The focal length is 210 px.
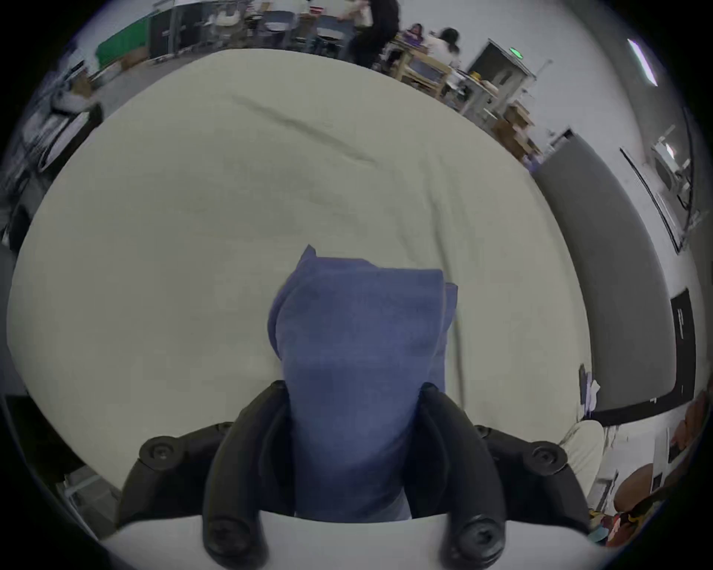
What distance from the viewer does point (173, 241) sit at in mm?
162

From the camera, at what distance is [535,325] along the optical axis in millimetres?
334

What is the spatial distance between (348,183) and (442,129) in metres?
0.514

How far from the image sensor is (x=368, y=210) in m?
0.260

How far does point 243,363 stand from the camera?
15.6cm

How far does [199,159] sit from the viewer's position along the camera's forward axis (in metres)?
0.201

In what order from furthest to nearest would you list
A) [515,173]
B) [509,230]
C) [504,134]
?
[504,134]
[515,173]
[509,230]

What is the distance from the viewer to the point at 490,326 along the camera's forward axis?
27.3cm

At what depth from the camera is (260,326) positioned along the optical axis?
0.172 m

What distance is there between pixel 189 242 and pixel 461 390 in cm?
35.0

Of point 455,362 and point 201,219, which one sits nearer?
point 201,219

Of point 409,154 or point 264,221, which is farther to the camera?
point 409,154

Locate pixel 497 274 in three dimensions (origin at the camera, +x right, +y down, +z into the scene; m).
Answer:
(0.250, -0.021, 0.325)

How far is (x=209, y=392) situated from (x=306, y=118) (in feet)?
1.404

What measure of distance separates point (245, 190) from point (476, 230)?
0.376 metres

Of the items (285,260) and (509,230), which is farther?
(509,230)

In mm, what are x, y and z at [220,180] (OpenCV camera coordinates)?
(-168, -130, 203)

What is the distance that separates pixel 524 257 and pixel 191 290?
614 millimetres

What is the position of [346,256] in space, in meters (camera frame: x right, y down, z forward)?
(-0.011, -0.031, 0.225)

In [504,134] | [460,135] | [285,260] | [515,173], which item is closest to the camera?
[285,260]

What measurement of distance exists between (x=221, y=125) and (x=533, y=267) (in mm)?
722

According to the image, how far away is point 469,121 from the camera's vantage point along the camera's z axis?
79.0cm

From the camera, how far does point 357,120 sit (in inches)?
13.66
